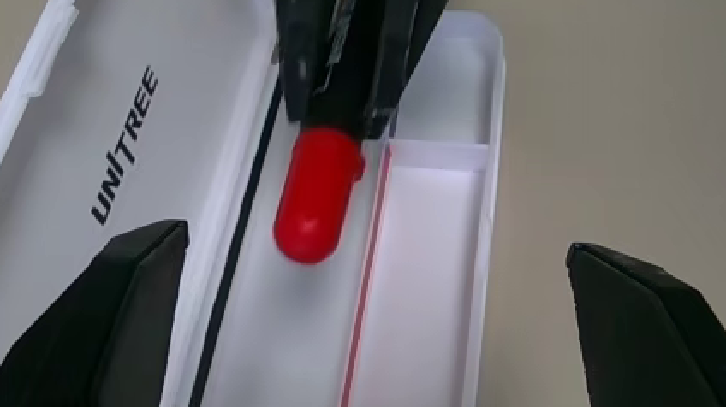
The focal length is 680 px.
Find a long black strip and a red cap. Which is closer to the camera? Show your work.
Long black strip: pixel (206, 359), depth ≈ 22.5 cm
Red cap: pixel (327, 163), depth ≈ 18.9 cm
Comparison: 18.9 < 22.5
Closer: red cap
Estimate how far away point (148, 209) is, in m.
0.21
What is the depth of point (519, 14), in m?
0.28
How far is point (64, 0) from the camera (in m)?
0.18
